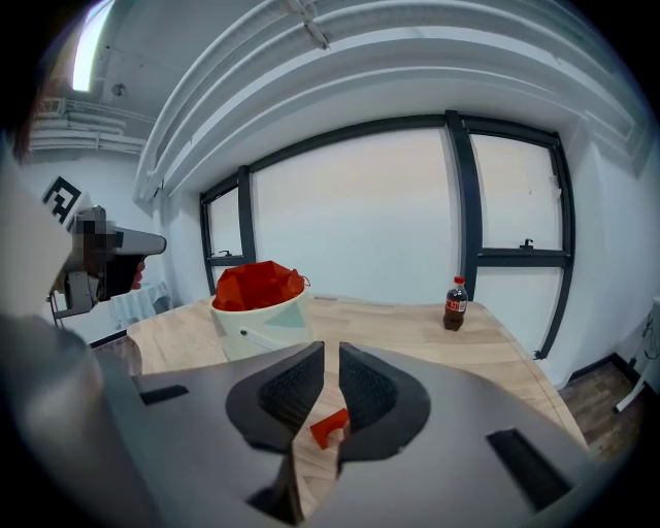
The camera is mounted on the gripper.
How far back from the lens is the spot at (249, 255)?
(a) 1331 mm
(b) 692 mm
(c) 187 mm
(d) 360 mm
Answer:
a
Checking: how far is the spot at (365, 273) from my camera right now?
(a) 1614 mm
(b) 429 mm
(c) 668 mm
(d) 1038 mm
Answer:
d
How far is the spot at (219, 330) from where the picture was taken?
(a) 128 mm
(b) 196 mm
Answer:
b
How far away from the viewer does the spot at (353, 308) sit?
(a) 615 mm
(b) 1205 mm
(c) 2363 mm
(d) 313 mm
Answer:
a
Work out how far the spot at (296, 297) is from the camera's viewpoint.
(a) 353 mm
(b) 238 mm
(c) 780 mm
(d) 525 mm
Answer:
b
